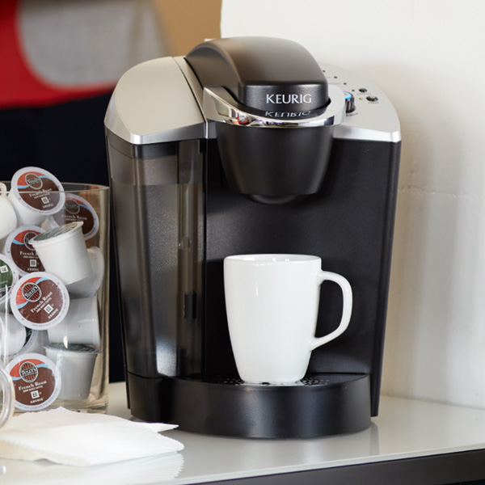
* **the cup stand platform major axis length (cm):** 19.3
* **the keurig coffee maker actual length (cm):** 33.4
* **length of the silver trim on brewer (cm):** 11.3
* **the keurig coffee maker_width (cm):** 23.4
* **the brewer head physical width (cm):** 10.3
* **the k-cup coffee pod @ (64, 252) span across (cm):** 4.9
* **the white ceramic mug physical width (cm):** 10.5
